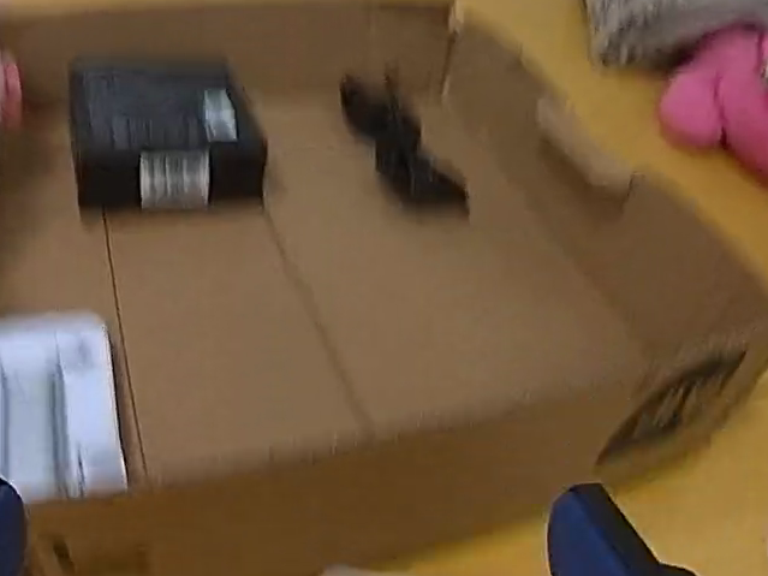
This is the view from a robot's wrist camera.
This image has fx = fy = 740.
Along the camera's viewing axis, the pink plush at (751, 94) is 516 mm out.
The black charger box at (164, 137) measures 100 mm across.
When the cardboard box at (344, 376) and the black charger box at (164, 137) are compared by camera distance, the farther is the black charger box.
